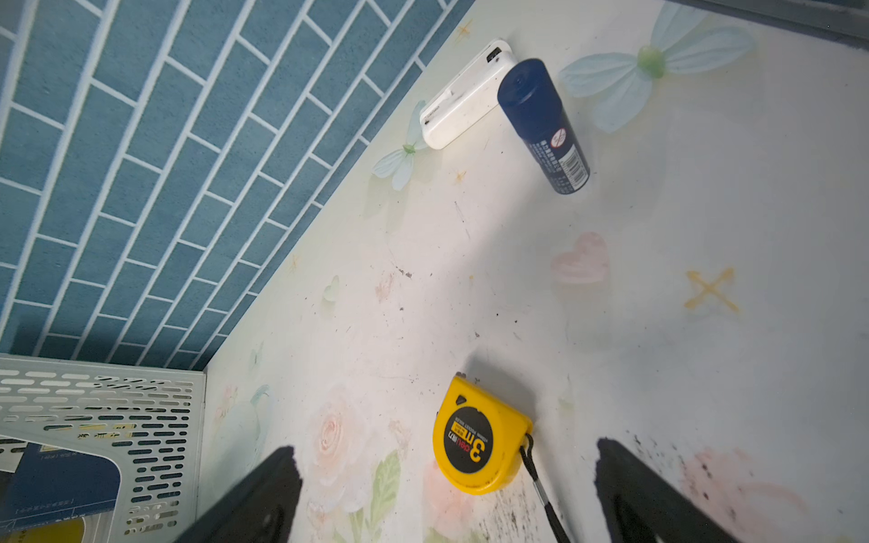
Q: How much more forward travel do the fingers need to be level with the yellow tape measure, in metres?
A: 0.066 metres
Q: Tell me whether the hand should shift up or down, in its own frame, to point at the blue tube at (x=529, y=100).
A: up
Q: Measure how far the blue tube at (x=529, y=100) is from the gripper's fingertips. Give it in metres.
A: 0.152 metres
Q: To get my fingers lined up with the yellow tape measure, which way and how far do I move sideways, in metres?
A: right 0.024 metres
